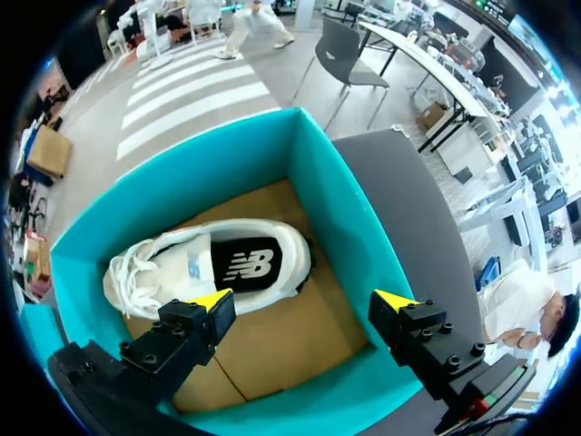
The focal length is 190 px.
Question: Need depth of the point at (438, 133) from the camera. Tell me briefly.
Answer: About 1041 mm from the camera.

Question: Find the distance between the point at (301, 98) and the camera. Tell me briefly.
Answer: Looks like 1382 mm.

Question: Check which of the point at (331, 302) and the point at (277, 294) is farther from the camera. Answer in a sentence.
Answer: It's the point at (331, 302).

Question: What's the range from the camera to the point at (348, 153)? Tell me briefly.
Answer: Close to 327 mm.

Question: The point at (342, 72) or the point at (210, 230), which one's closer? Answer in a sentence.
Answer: The point at (210, 230) sits closer.

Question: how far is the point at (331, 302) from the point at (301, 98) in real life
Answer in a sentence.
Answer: My estimate is 1635 mm.

